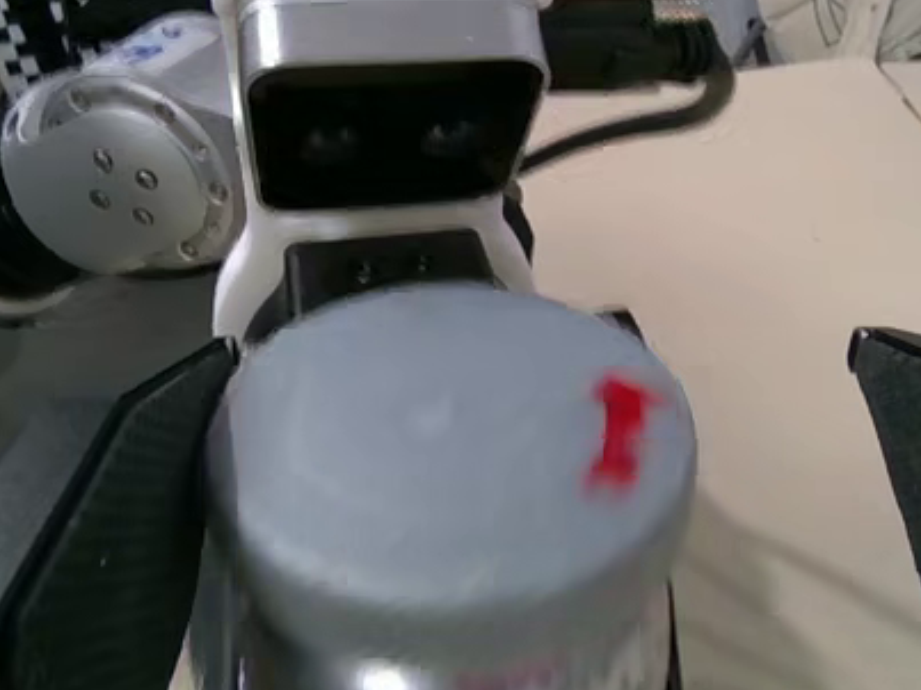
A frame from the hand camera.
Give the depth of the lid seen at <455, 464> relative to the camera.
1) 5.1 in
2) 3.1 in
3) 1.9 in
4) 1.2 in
2)
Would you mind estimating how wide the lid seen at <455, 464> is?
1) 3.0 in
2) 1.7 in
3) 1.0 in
2)
